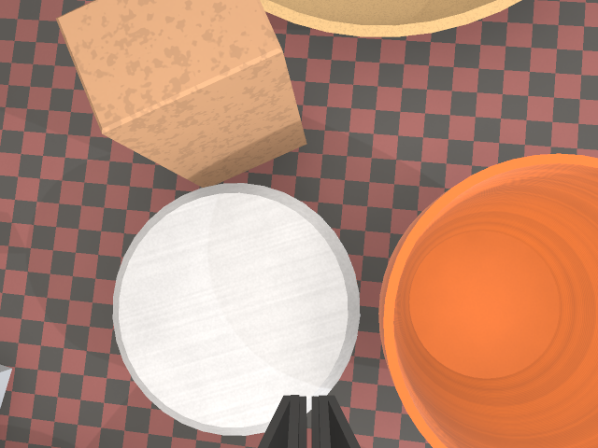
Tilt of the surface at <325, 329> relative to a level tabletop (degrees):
0
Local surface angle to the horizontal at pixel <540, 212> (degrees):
73
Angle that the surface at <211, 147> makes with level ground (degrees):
90
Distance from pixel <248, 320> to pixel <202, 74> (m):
0.083
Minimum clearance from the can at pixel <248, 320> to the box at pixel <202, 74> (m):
0.006
